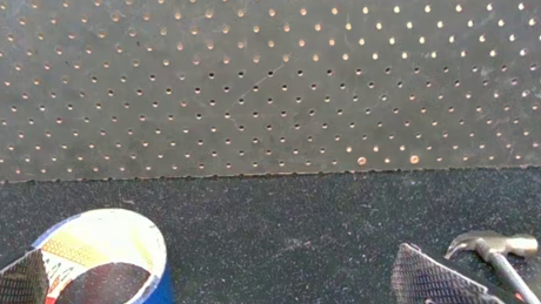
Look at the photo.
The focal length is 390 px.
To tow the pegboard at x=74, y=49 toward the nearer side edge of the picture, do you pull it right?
no
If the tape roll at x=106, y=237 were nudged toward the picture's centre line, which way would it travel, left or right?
right
